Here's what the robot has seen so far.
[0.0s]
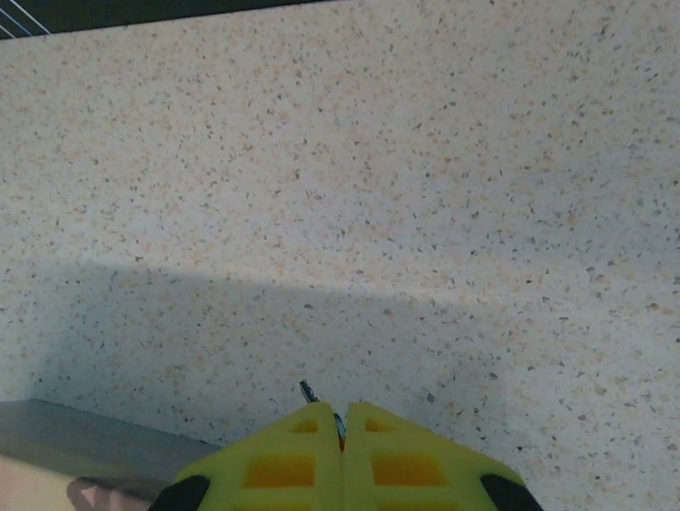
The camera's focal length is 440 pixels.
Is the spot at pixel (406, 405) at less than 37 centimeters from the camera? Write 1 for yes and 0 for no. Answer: 1
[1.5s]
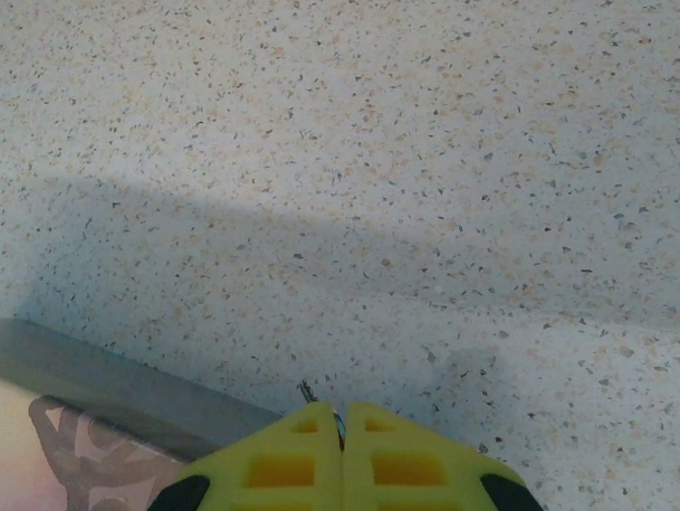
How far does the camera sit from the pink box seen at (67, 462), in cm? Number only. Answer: 10.9
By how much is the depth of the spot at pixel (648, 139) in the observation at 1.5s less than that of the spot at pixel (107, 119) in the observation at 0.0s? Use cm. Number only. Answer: 12.2
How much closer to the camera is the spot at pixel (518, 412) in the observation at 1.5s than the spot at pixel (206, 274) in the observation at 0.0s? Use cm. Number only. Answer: 8.1
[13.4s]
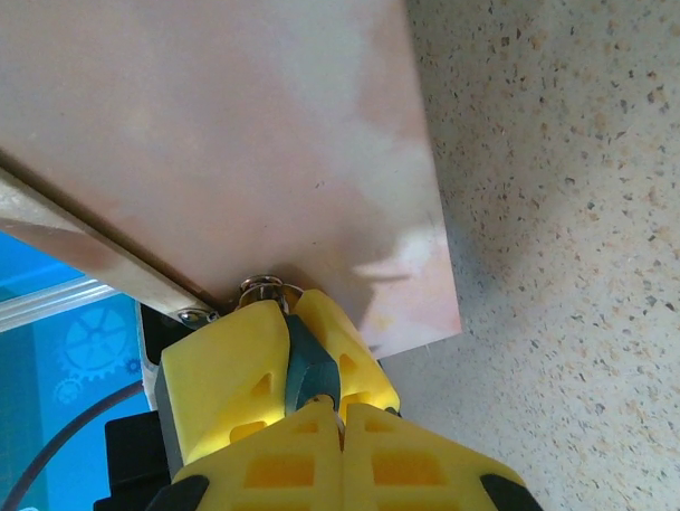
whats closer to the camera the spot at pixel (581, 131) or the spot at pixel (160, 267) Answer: spot at pixel (160, 267)
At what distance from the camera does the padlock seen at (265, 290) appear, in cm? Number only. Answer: 11.8
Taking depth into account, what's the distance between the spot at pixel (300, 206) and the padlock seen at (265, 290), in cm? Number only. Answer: 3.1
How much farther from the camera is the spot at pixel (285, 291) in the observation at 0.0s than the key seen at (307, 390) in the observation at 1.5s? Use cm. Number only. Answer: 4.5
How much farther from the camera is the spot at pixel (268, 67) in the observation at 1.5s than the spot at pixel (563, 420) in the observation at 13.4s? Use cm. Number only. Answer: 3.6
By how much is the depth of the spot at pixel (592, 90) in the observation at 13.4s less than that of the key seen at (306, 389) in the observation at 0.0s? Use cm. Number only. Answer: 8.1
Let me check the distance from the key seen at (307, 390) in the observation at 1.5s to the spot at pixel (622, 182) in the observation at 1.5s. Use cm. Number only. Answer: 14.7
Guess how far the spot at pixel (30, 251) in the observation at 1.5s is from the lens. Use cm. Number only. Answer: 23.9
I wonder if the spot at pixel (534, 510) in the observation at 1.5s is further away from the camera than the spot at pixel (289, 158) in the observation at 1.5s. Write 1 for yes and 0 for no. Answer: 0
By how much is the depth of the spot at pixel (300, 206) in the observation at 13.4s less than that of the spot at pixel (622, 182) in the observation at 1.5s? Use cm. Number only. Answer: 6.8
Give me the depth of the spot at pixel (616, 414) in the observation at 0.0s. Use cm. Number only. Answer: 17.0
